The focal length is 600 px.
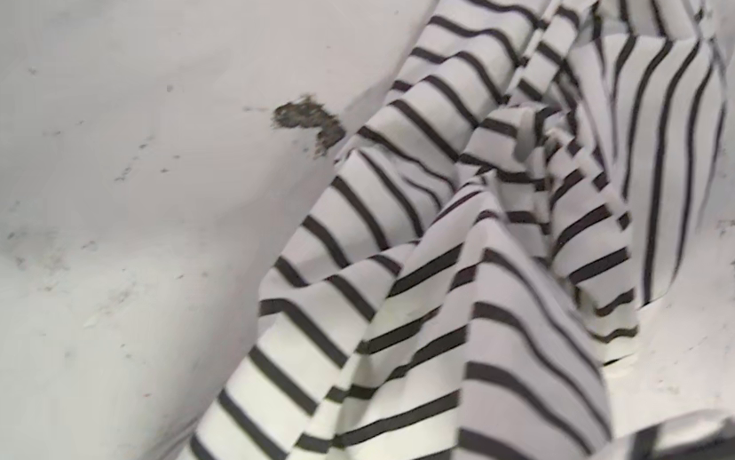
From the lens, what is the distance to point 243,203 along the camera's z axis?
273 millimetres

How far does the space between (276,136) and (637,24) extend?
0.199 metres

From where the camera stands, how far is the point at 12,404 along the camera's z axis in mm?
242

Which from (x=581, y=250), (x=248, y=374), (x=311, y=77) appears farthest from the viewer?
(x=311, y=77)

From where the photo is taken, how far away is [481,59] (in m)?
0.295

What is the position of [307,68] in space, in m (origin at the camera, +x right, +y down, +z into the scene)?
(-0.024, -0.068, 0.291)

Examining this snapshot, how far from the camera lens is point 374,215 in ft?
0.889

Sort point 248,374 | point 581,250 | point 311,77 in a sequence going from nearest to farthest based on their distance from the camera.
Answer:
1. point 248,374
2. point 581,250
3. point 311,77

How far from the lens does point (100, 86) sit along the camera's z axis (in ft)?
0.896

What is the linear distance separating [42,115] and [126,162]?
0.112ft

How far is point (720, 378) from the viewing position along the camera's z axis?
11.81 inches

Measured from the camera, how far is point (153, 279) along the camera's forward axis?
260 millimetres

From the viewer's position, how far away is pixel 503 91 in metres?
0.295

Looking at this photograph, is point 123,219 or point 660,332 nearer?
point 123,219

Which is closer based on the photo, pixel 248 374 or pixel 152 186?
pixel 248 374

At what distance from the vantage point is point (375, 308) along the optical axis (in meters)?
0.223

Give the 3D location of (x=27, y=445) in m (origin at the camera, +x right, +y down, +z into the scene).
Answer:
(-0.125, 0.077, 0.240)

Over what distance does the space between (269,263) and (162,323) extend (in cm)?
4.8

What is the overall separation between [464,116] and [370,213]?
0.217ft

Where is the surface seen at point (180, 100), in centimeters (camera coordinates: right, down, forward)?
(-7.6, -5.0, 27.8)

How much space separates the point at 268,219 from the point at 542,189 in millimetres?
124

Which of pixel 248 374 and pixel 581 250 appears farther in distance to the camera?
pixel 581 250

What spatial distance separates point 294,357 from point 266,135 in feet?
0.345
